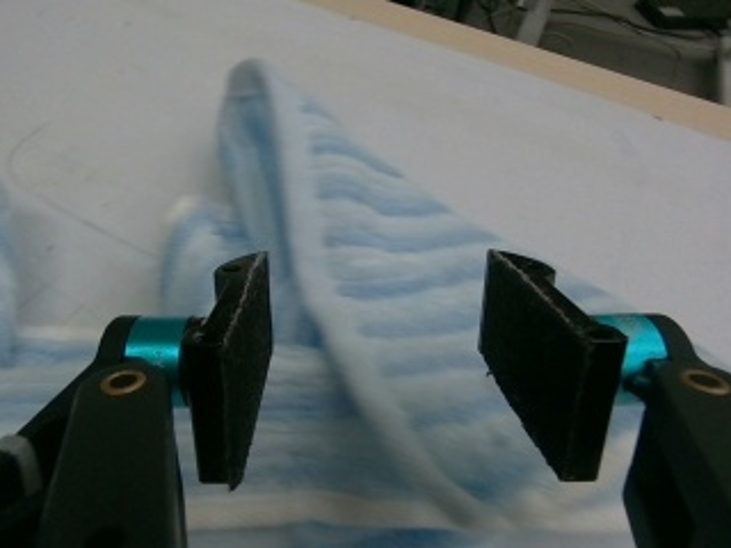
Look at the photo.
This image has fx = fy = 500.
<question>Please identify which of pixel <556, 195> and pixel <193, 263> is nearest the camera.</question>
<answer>pixel <193, 263></answer>
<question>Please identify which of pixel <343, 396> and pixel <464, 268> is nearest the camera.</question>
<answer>pixel <343, 396></answer>
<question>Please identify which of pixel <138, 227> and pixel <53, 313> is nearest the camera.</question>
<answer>pixel <53, 313></answer>
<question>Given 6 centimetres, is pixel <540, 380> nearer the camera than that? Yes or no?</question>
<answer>no</answer>
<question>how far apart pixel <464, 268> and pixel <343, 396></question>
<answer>~8.1 centimetres</answer>
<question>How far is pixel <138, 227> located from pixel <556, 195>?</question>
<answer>~19.6 centimetres</answer>
